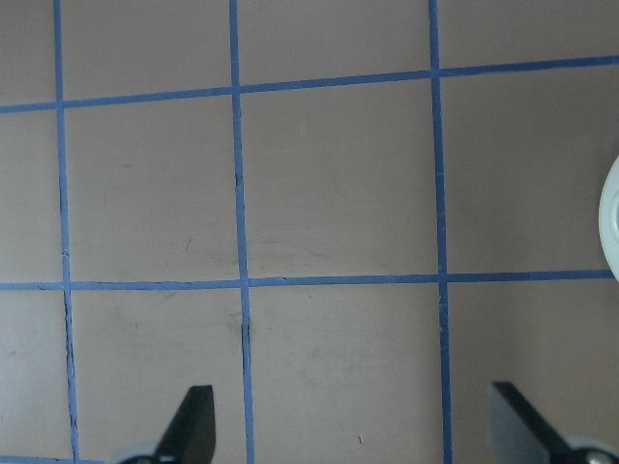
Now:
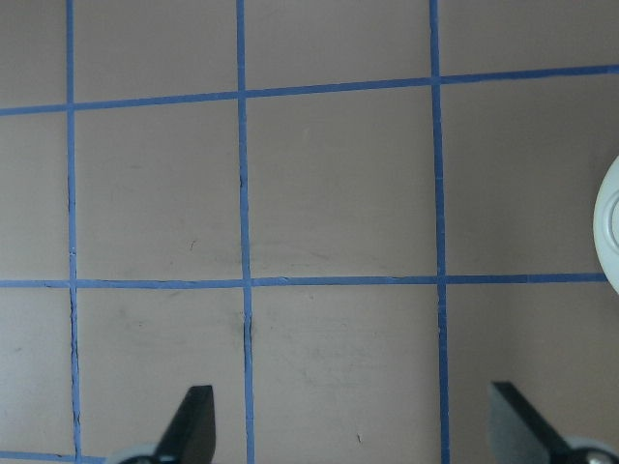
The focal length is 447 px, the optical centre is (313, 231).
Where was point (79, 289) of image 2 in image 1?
[73, 291]
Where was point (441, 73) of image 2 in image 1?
[441, 66]
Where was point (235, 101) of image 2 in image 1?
[229, 96]
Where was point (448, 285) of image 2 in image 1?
[449, 284]
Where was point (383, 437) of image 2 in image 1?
[385, 438]
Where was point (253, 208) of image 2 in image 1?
[250, 206]
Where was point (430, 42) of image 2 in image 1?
[430, 33]
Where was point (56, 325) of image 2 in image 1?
[51, 328]
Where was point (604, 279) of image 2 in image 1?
[610, 276]
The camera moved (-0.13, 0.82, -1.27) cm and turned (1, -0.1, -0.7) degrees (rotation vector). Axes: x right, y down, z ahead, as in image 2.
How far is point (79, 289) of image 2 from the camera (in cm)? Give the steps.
Match in image 1: (73, 291)
Lens distortion: small
With the camera's turn undone = (73, 291) rotated by (-1, 0.1, 0.7) degrees = (73, 296)
Shift in y = 296 - 289 = 7 px, too small to triangulate
Estimated depth ~ 60.1 cm
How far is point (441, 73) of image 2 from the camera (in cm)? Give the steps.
Match in image 1: (441, 66)
Lens distortion: small
With the camera's turn undone = (441, 66) rotated by (-1, 0.1, 0.7) degrees = (443, 76)
Shift in y = 76 - 73 = 3 px, too small to triangulate
Estimated depth ~ 53.4 cm
